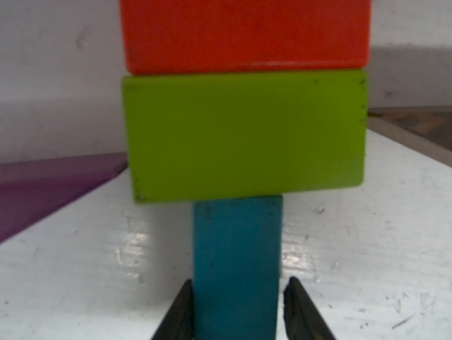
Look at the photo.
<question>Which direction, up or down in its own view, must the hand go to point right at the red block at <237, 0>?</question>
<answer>up</answer>
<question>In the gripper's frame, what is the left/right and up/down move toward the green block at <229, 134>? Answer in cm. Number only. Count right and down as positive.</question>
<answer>[-0.2, -6.2]</answer>
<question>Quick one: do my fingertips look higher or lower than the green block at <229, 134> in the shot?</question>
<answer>lower</answer>
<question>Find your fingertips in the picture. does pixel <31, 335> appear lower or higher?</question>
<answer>lower</answer>
